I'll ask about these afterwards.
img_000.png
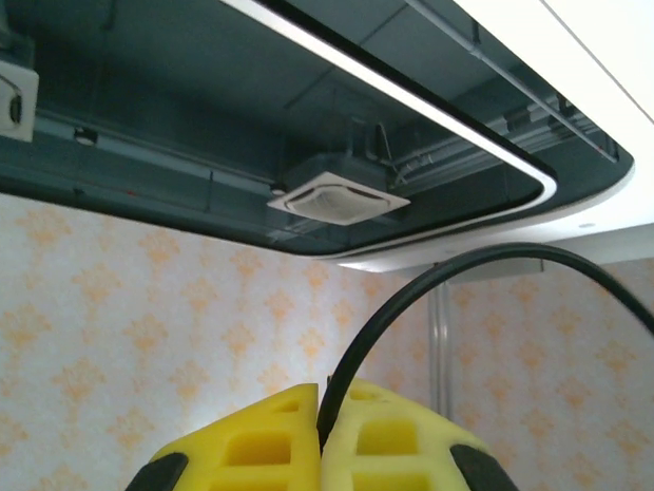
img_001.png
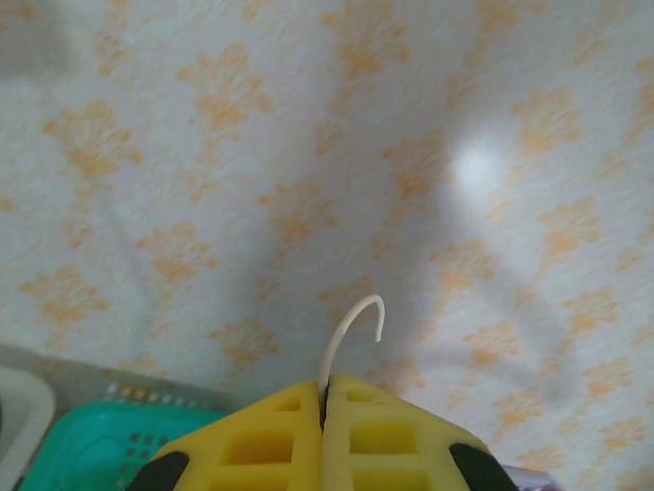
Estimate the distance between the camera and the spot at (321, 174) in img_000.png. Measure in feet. Approximately 10.5 ft
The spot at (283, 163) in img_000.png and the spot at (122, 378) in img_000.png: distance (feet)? Approximately 11.2 ft
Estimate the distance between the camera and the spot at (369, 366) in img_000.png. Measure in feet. Approximately 2.7 ft
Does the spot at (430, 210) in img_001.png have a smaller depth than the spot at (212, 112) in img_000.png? Yes
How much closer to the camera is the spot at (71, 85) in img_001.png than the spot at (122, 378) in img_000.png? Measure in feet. 1.0 ft
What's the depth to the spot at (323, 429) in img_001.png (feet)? Approximately 0.2 ft
